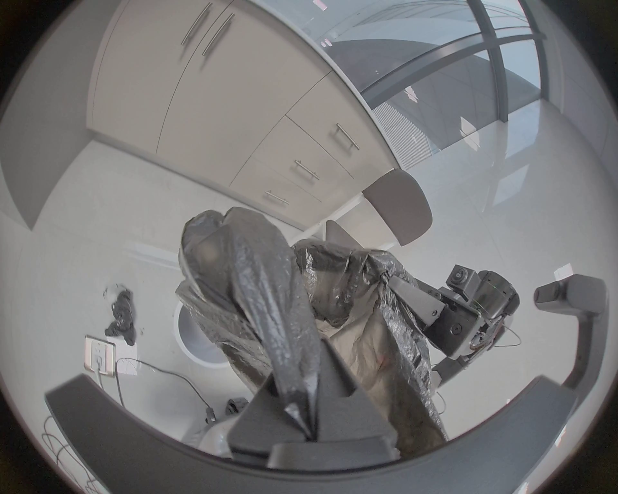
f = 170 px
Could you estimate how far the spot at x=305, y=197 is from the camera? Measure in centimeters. 87.4
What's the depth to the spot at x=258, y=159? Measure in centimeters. 64.2
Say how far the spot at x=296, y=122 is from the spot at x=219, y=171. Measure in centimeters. 40.0
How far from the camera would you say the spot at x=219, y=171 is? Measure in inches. 26.0
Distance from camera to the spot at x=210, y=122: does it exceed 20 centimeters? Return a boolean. True
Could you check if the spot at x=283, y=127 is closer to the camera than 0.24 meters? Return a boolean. False
